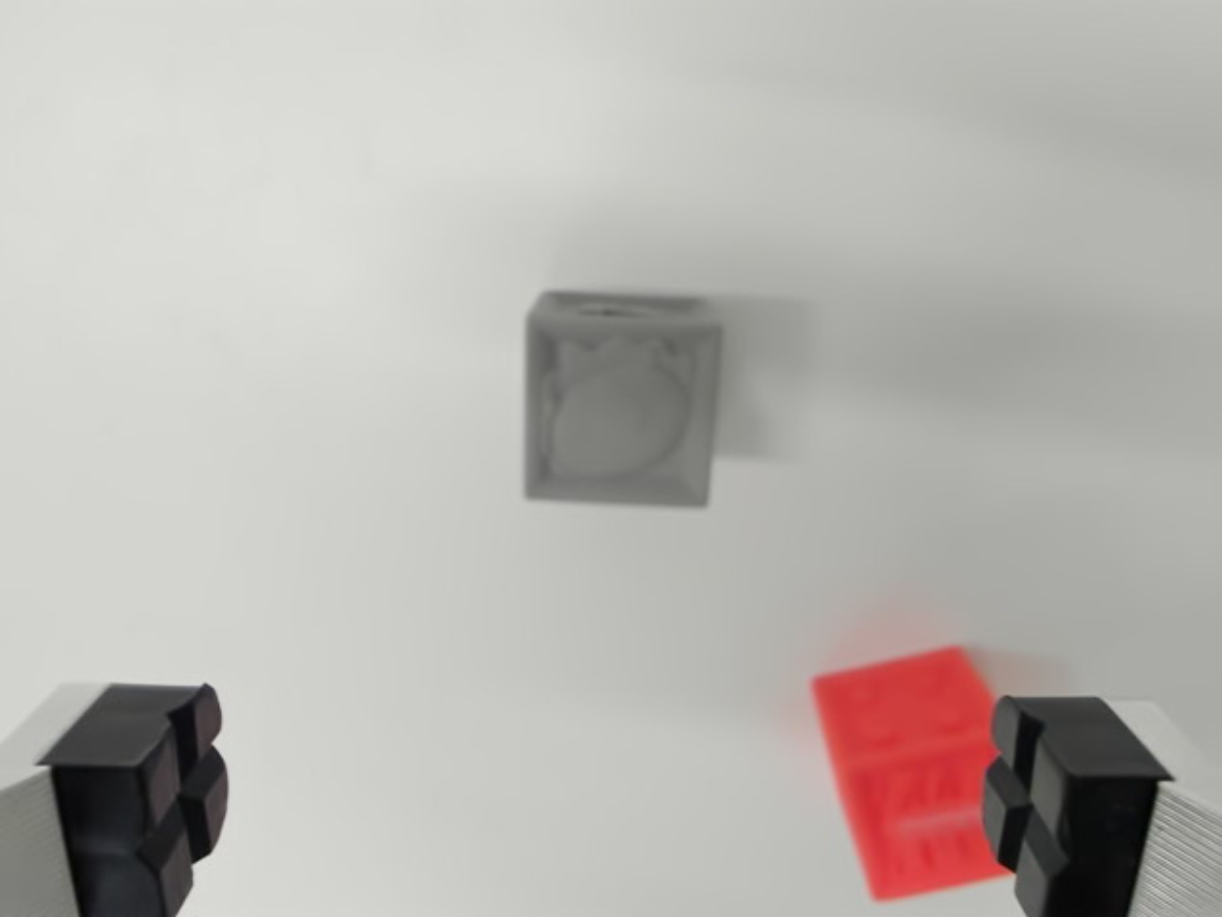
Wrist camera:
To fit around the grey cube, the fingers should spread 5.2 centimeters.
